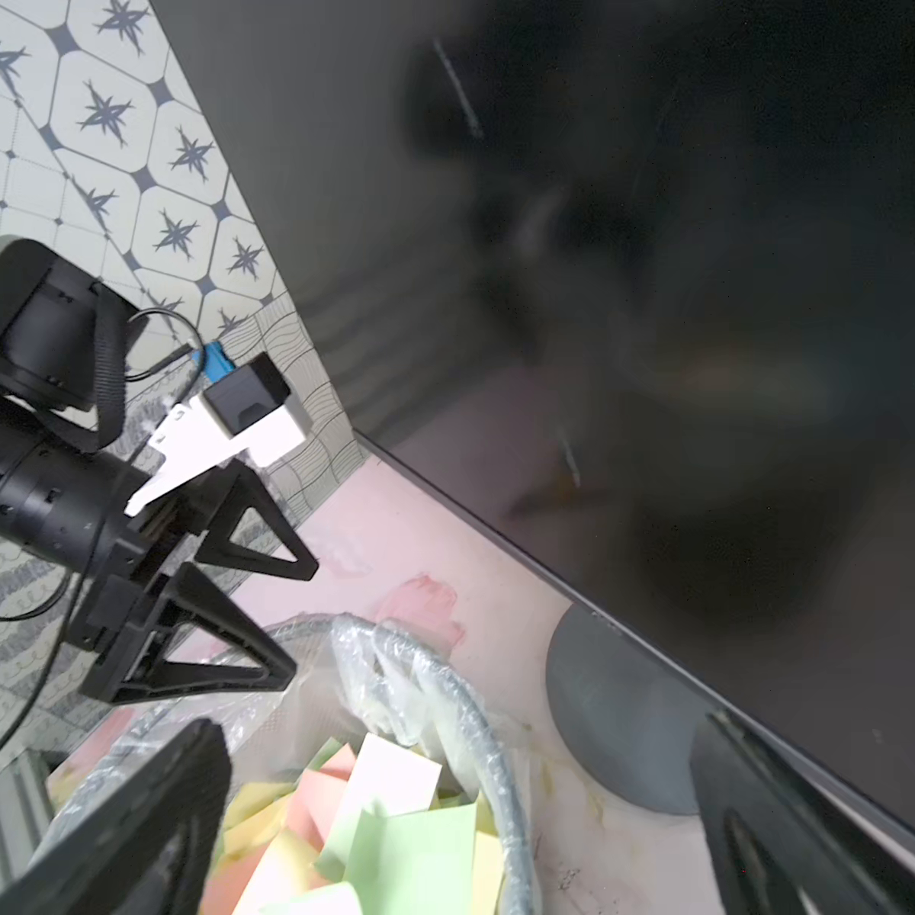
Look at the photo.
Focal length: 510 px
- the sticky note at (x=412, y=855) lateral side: Left.
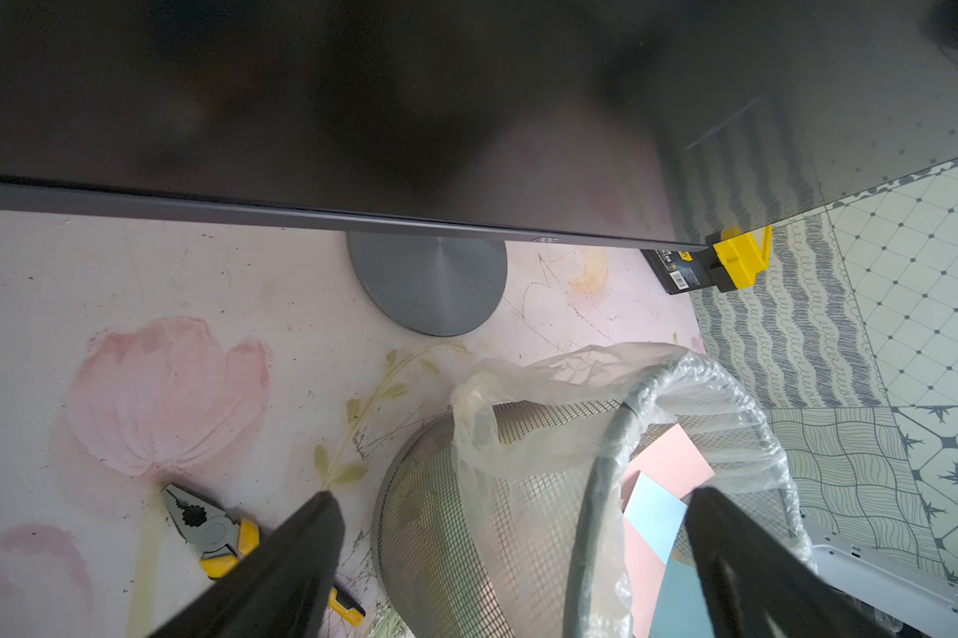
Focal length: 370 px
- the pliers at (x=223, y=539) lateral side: Left.
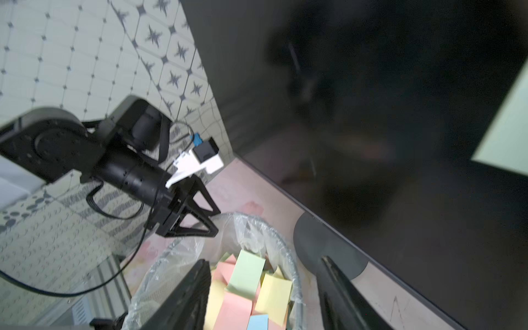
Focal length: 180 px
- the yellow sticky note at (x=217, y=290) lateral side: Left.
